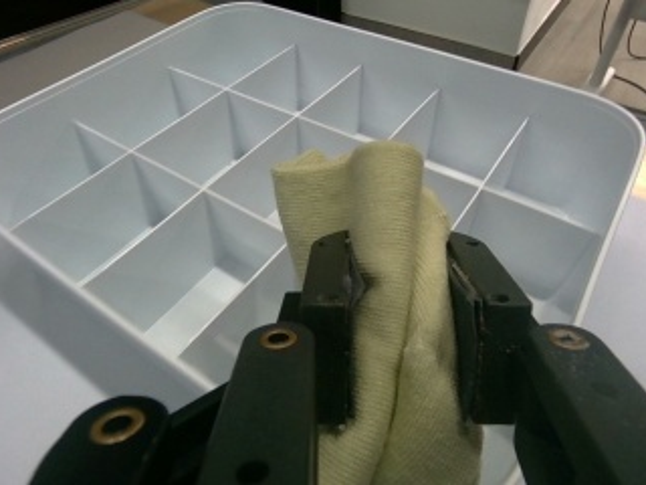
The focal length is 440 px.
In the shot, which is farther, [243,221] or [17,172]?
[17,172]

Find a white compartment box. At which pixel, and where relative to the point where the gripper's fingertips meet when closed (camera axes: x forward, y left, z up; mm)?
(51, 152), offset (176, 187, 63)

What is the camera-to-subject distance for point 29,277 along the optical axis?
282mm

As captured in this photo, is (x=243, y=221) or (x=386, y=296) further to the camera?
(x=243, y=221)

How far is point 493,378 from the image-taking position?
0.076 m

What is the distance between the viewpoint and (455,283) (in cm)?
8.6

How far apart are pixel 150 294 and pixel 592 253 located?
0.222 metres

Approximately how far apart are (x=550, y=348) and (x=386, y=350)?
0.097 ft

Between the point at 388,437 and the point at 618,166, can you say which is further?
the point at 618,166

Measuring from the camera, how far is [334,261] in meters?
0.091

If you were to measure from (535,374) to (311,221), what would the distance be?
0.081 meters

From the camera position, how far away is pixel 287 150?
283 millimetres

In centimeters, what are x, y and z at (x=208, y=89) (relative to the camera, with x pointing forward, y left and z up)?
(31.7, 8.0, 10.8)

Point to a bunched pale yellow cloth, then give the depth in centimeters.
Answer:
(382,233), 9.0 centimeters

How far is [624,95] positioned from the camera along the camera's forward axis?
1510 mm

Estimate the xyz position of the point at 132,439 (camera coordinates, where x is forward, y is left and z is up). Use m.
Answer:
(0.057, 0.024, -0.025)

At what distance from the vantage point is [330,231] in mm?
128

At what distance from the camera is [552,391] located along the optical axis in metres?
0.059

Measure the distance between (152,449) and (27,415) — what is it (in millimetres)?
219
